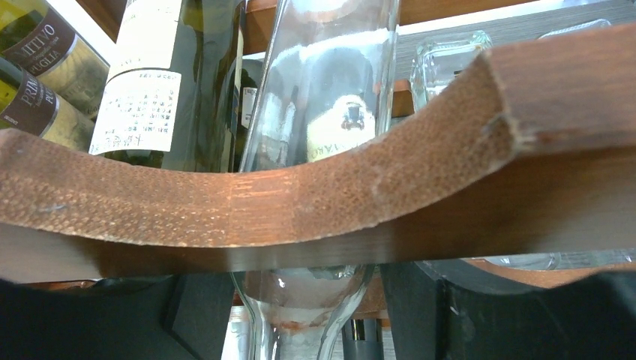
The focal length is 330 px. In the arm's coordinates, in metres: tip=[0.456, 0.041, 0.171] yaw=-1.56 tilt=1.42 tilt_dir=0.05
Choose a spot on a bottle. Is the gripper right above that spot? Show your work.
Bottle: pixel (169, 112)
Going straight down, the gripper lands at: (307, 223)
Gap right in the image ~ -0.062 m
Gap up in the image ~ 0.050 m
Image right, in the arm's axes = (cos(yaw), sin(yaw)) = (cos(-1.56), sin(-1.56)) = (0.011, -1.000)
Image up, in the arm's axes = (-sin(yaw), cos(yaw)) = (1.000, 0.011)
Move = gap right * image right + gap up * image up = -0.062 * (0.011, -1.000) + 0.050 * (1.000, 0.011) = (0.049, 0.063) m
Goal = tip + move = (0.456, 0.041) + (0.049, 0.063) = (0.505, 0.104) m
Length of the move = sqrt(0.049**2 + 0.063**2) = 0.080 m
Lined up (within 0.02 m)? 0.080 >= 0.02, so no
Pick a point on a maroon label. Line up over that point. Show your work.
Maroon label: pixel (43, 49)
Going straight down, the gripper lands at: (307, 223)
Gap right in the image ~ -0.217 m
Gap up in the image ~ 0.165 m
Image right, in the arm's axes = (cos(yaw), sin(yaw)) = (cos(-1.56), sin(-1.56)) = (0.011, -1.000)
Image up, in the arm's axes = (-sin(yaw), cos(yaw)) = (1.000, 0.011)
Move = gap right * image right + gap up * image up = -0.217 * (0.011, -1.000) + 0.165 * (1.000, 0.011) = (0.163, 0.219) m
Goal = tip + move = (0.456, 0.041) + (0.163, 0.219) = (0.619, 0.260) m
Length of the move = sqrt(0.163**2 + 0.219**2) = 0.273 m
Already lined up (within 0.02 m)? 0.273 >= 0.02, so no
